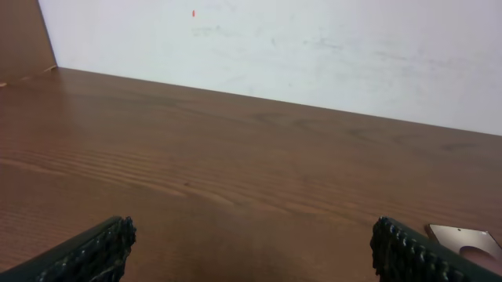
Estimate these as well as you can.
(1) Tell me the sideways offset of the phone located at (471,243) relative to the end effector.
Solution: Around 265 mm right.
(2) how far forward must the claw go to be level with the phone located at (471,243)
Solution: Estimated 149 mm.
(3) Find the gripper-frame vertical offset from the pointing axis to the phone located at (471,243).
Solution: Jog 173 mm down.
